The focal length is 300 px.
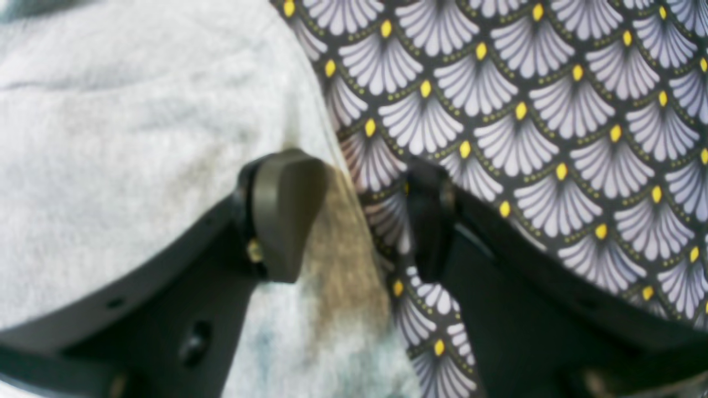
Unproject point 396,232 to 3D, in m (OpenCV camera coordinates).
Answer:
(0.016, 0.013, 0.118)

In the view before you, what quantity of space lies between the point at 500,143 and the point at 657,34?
7.7cm

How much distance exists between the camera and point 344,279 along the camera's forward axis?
11.8 cm

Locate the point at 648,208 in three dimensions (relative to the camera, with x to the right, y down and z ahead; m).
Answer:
(0.116, 0.003, 0.119)

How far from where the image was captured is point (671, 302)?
119 mm

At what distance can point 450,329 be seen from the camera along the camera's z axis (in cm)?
12.0

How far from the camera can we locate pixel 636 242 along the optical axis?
0.390 feet

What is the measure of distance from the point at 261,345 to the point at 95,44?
0.437 feet

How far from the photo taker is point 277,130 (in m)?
0.118

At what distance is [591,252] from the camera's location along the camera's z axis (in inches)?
4.68

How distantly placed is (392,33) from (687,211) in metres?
0.137

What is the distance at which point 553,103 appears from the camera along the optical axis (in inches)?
4.64

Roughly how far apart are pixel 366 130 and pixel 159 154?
8.2 cm

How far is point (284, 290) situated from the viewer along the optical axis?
11.8cm

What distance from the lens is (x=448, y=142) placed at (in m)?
0.118

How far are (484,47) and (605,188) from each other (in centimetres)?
7.3

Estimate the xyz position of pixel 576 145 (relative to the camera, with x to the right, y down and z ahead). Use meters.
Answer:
(0.086, -0.021, 0.118)

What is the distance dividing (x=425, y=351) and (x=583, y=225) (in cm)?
8.0
